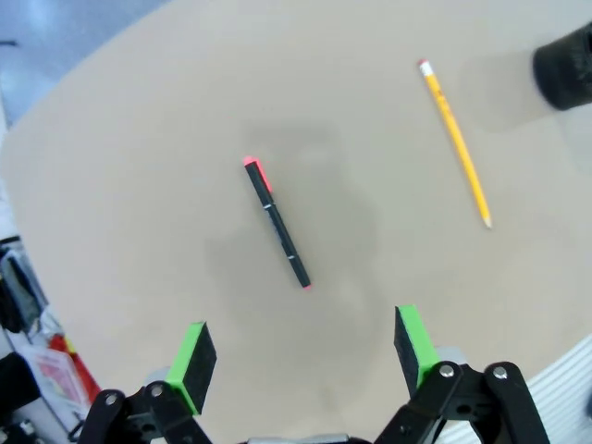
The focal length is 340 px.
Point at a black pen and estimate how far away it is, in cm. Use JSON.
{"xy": [253, 168], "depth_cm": 30.5}
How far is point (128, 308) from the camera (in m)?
0.340
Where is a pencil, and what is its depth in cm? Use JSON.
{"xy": [426, 69], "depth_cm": 29.2}
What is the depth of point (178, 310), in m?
0.338
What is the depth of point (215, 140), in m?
0.312
